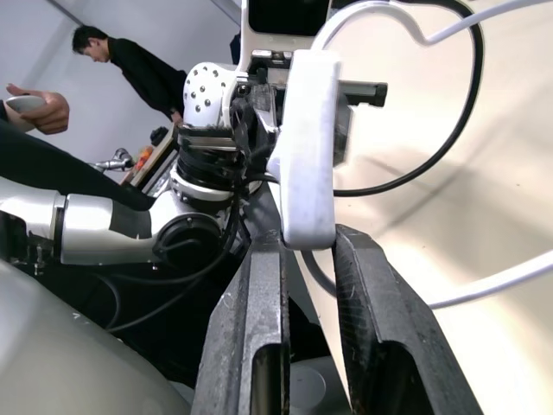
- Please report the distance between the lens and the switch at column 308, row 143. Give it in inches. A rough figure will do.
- About 4 inches from the camera.
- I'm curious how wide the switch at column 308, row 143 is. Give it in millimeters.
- I'd estimate 15 millimeters.
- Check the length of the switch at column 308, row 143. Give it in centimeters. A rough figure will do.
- It measures roughly 5 centimeters.
